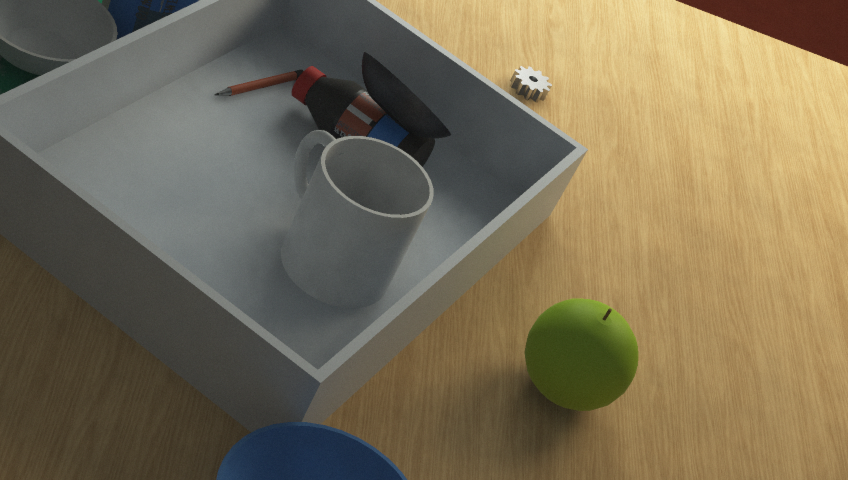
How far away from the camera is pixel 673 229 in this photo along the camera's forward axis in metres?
1.358

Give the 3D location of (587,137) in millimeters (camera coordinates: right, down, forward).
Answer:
(151, -94, 1415)

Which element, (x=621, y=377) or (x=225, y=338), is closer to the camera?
(x=225, y=338)

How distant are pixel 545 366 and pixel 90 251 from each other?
1.078 ft

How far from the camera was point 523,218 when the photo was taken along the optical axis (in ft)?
3.941

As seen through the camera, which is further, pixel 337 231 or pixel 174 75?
pixel 174 75

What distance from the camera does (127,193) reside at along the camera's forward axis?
1120mm

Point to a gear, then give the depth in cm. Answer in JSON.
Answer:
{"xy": [530, 84], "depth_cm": 142.1}

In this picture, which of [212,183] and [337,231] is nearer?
[337,231]

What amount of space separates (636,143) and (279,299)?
475 millimetres

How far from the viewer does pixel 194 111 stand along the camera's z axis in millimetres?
1219

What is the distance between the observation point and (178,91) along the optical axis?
1.230 meters

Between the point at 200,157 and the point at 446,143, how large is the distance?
236mm

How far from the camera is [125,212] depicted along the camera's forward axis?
1.105 metres

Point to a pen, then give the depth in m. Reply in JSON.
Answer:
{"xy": [261, 83], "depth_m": 1.269}

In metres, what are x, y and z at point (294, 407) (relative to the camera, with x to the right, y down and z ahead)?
(-0.082, 0.106, 0.972)

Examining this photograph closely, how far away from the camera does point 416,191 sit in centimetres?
112.3

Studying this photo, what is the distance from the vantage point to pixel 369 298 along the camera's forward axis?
1122 millimetres

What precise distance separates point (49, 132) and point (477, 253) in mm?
323
